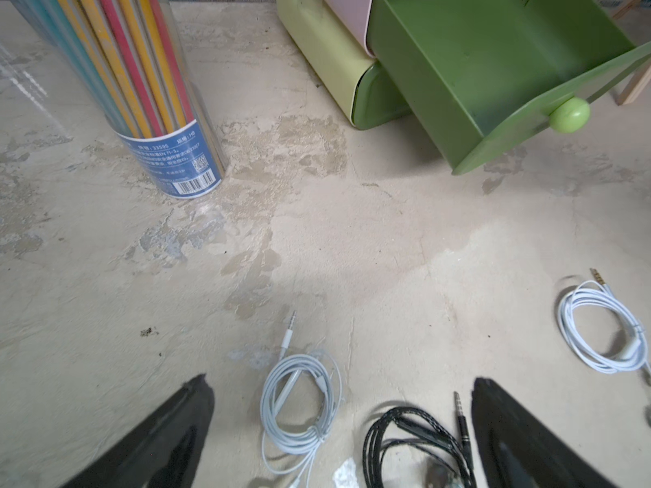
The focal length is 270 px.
Query: how far forward along the approach axis is the pencil tub at (114, 39) relative to the finger tips
Result: About 10.5cm, forward only.
Query: left shift needed to align gripper with the pencil tub at (114, 39)? (Y/N)
Result: Y.
